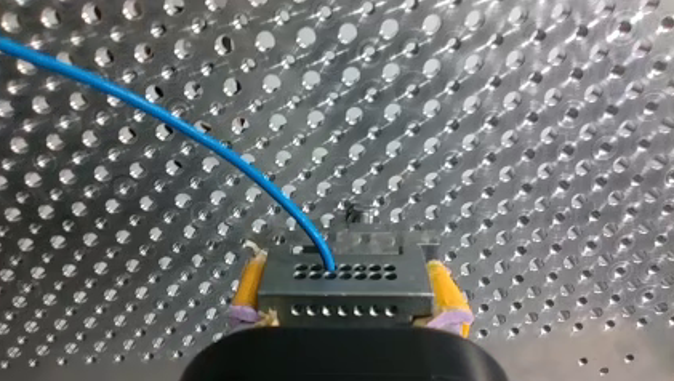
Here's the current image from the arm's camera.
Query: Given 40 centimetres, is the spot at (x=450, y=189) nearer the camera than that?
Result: yes
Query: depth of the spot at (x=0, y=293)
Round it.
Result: 30 centimetres
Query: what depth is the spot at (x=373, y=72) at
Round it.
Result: 24 centimetres
